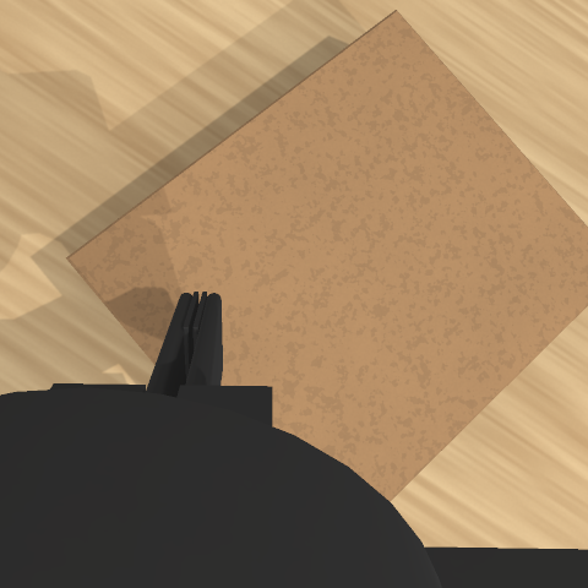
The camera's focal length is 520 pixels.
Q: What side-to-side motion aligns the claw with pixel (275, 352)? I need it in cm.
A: right by 1.7 centimetres
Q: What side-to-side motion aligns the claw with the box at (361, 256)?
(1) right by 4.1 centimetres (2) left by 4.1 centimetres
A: (1) right by 4.1 centimetres
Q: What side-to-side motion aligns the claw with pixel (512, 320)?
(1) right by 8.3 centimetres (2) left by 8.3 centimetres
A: (1) right by 8.3 centimetres
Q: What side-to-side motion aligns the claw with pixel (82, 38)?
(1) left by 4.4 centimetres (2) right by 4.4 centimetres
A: (1) left by 4.4 centimetres
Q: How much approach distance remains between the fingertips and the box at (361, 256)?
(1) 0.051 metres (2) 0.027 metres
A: (2) 0.027 metres
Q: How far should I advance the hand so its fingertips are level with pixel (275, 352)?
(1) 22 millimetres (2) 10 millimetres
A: (2) 10 millimetres
